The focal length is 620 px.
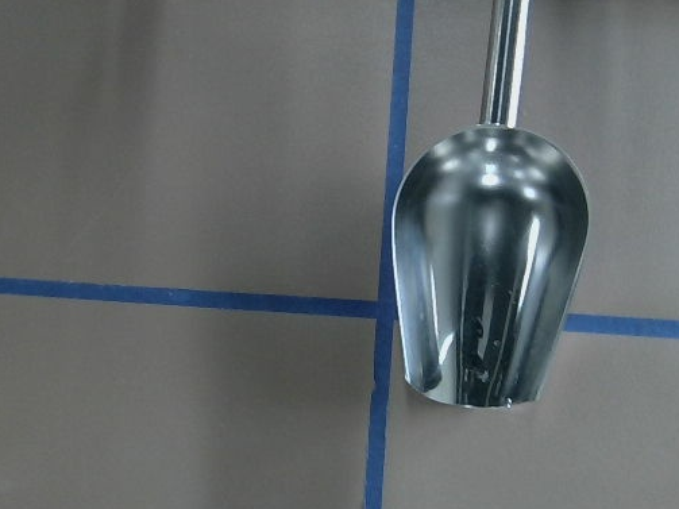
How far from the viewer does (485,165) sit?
0.308 meters

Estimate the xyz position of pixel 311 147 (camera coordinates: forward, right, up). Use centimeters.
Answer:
(36.9, -1.7, 6.3)

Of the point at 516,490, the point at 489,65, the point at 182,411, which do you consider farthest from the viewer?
the point at 182,411

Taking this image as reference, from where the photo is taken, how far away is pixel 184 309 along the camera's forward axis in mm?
370

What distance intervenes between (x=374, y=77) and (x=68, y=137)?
19.1 cm

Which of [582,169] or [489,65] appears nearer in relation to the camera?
[489,65]

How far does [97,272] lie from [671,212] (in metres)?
0.332

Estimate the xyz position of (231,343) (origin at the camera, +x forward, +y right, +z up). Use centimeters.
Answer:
(36.4, -6.3, -5.2)

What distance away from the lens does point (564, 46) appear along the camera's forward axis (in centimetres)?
35.5

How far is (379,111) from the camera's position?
1.201 ft

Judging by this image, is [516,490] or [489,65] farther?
[516,490]

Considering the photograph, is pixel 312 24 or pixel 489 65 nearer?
pixel 489 65

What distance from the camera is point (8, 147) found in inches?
15.59

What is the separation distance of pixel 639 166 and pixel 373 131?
0.493ft

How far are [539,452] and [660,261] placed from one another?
12.4 centimetres

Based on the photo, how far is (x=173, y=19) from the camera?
39.0 cm

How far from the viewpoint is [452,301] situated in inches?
12.64

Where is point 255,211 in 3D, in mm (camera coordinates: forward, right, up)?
(370, -49, 25)

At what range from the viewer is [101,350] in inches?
14.73

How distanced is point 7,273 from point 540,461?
332 mm

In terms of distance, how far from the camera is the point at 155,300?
37.3cm

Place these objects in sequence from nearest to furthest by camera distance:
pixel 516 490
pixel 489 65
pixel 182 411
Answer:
pixel 489 65 → pixel 516 490 → pixel 182 411

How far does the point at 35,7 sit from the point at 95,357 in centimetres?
22.3
